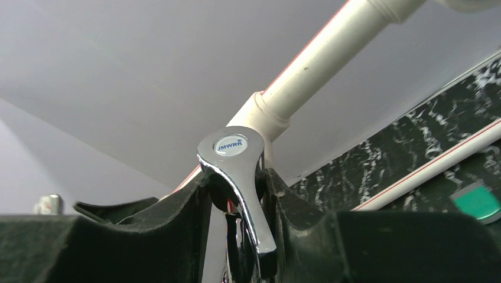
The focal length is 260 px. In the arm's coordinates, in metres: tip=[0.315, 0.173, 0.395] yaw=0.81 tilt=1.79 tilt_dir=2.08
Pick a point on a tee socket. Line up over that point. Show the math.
Tee socket: at (261, 116)
Where the gripper would land: (237, 174)
Offset right in the image ≈ 0.028 m
Offset up in the image ≈ 0.029 m
Image right, in the arm's axes = (cos(yaw), sin(yaw)) = (cos(0.81), sin(0.81)) = (0.689, 0.724)
Image up, in the arm's axes = (-sin(yaw), cos(yaw)) = (-0.724, 0.689)
Move = offset right × image right + offset up × image up = 0.028 × (0.689, 0.724) + 0.029 × (-0.724, 0.689) = (-0.002, 0.040) m
Target = tip + move = (0.315, 0.173) + (-0.002, 0.040) = (0.313, 0.213) m
Length of the move = √((-0.002)² + 0.040²) = 0.040 m
Lined up before the move (within 0.02 m)? 0.040 ≥ 0.02, so no
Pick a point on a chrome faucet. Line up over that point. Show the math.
Chrome faucet: at (232, 154)
Where the gripper would land: (237, 174)
Offset right in the image ≈ 0.012 m
Offset up in the image ≈ -0.005 m (measured parallel to the ground, though from here the point appears above the landing spot)
Image right, in the arm's axes = (cos(yaw), sin(yaw)) = (cos(0.81), sin(0.81)) = (0.689, 0.724)
Image up, in the arm's axes = (-sin(yaw), cos(yaw)) = (-0.724, 0.689)
Move = offset right × image right + offset up × image up = 0.012 × (0.689, 0.724) + (-0.005) × (-0.724, 0.689) = (0.012, 0.005) m
Target = tip + move = (0.315, 0.173) + (0.012, 0.005) = (0.327, 0.178) m
Length of the move = √(0.012² + 0.005²) = 0.013 m
Lined up before the move (within 0.02 m)? 0.013 < 0.02, so yes
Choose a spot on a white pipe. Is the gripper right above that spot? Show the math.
White pipe: at (331, 53)
Where the gripper would land: (237, 174)
Offset right in the image ≈ 0.082 m
Offset up in the image ≈ 0.023 m
Image right, in the arm's axes = (cos(yaw), sin(yaw)) = (cos(0.81), sin(0.81)) = (0.689, 0.724)
Image up, in the arm's axes = (-sin(yaw), cos(yaw)) = (-0.724, 0.689)
Move = offset right × image right + offset up × image up = 0.082 × (0.689, 0.724) + 0.023 × (-0.724, 0.689) = (0.040, 0.075) m
Target = tip + move = (0.315, 0.173) + (0.040, 0.075) = (0.355, 0.248) m
Length of the move = √(0.040² + 0.075²) = 0.085 m
Lined up (within 0.02 m)? 0.085 ≥ 0.02, so no
